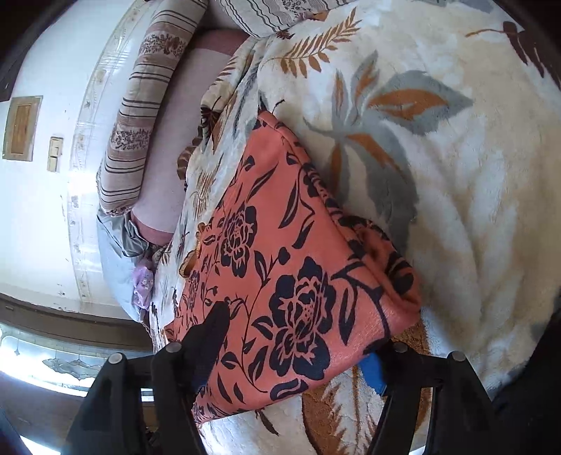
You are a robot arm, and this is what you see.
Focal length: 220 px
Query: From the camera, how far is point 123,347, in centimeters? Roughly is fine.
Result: about 100 cm
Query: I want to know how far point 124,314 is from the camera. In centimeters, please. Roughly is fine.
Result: about 115 cm
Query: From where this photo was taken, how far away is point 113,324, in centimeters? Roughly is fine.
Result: about 105 cm
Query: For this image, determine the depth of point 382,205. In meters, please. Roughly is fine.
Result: about 0.13 m
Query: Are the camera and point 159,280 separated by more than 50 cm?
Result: yes
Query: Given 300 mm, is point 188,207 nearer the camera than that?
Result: no
